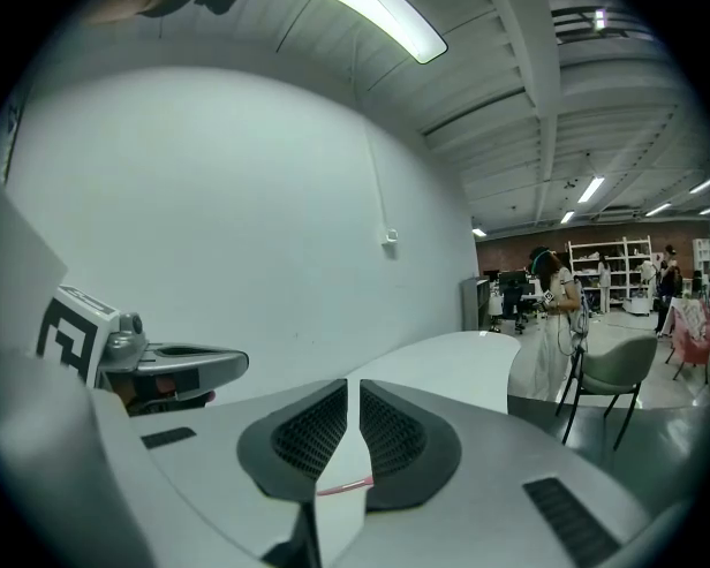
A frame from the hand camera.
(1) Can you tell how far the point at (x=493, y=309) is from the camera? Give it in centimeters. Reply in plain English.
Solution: About 154.6 centimetres from the camera.
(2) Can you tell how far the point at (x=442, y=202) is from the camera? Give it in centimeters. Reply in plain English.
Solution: About 142.2 centimetres from the camera.
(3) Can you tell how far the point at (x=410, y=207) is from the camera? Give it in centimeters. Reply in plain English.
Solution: About 105.7 centimetres from the camera.
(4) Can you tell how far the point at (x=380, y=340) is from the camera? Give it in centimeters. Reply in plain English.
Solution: About 80.0 centimetres from the camera.
